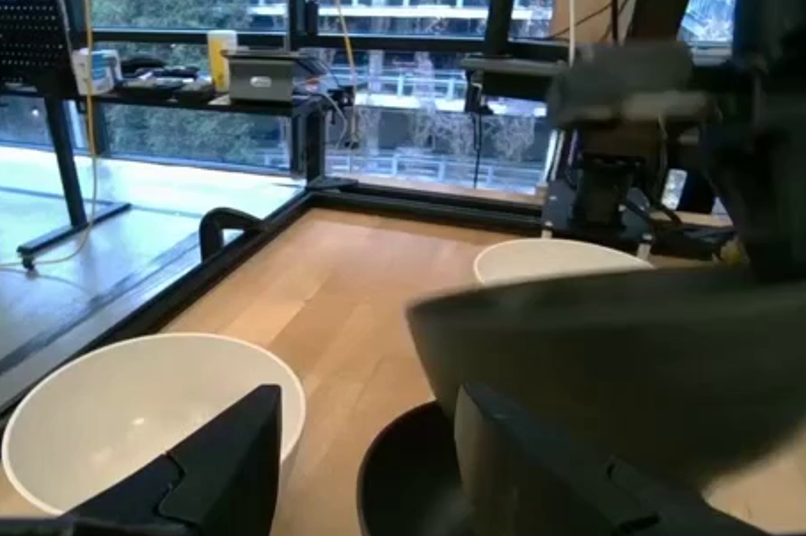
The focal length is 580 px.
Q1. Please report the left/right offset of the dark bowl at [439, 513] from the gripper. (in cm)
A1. My estimate is 5.1 cm right.

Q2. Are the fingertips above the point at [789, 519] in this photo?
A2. Yes.

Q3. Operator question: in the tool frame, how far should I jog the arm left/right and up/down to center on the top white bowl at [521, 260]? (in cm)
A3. Go 16.3 cm right and 7.3 cm down.

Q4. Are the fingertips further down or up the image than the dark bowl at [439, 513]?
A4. The fingertips are further up in the image.

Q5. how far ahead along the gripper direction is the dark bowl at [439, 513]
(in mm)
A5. Estimated 144 mm.

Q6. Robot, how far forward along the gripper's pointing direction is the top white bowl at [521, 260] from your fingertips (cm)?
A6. 38.8 cm or so.

